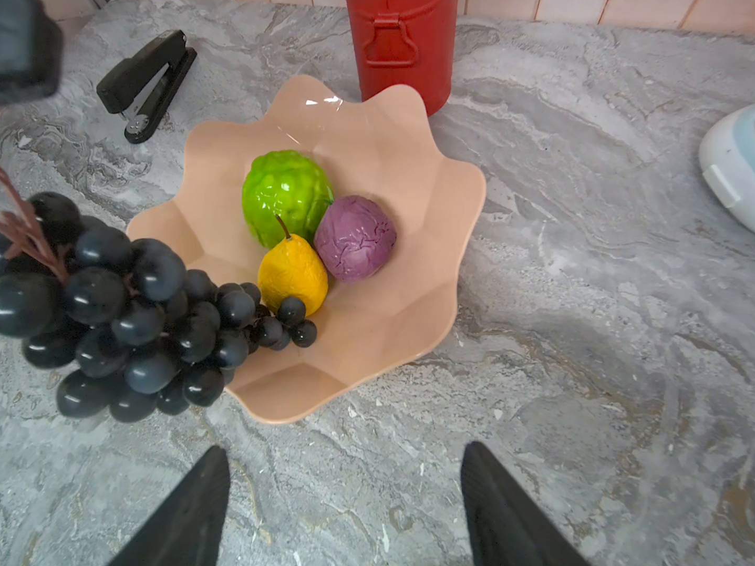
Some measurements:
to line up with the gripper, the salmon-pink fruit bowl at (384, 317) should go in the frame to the left.
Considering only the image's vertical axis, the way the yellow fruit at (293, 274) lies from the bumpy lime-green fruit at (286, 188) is down.
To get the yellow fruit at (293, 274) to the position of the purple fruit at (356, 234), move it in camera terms 42 millimetres to the right, 25 millimetres up and 0 millimetres forward.
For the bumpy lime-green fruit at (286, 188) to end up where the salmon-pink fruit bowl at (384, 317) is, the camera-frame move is 67 millimetres to the right, 84 millimetres down and 6 millimetres back.
